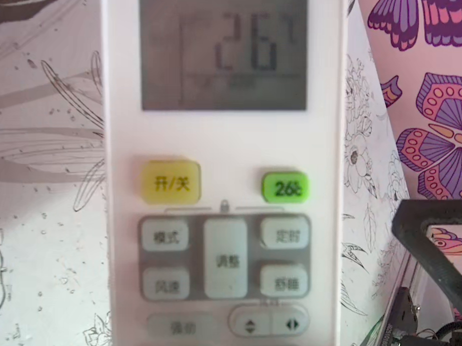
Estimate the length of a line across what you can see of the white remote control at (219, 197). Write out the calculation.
True size: about 5.3 cm
Edge pixels: (107, 197), (341, 197)
Size in pixels = 341 - 107 = 234 px
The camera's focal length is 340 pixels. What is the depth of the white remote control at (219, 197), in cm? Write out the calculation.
Depth = focal length * true size / size in pixels = 340 * 5.3 / 234 = 7.7 cm
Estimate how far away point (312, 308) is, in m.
0.079
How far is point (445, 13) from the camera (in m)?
0.501
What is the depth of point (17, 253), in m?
0.154
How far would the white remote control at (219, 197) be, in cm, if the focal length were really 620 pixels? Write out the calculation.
Depth = focal length * true size / size in pixels = 620 * 5.3 / 234 = 14.0 cm
